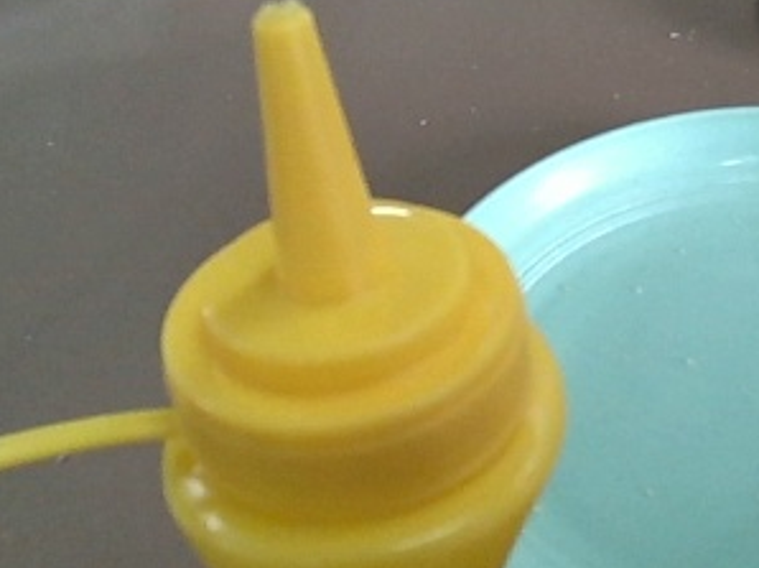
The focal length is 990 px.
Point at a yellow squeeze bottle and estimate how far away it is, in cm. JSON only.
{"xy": [368, 385], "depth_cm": 8.6}
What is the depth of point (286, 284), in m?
0.091
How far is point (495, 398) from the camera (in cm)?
9.0
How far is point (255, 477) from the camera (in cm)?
8.7
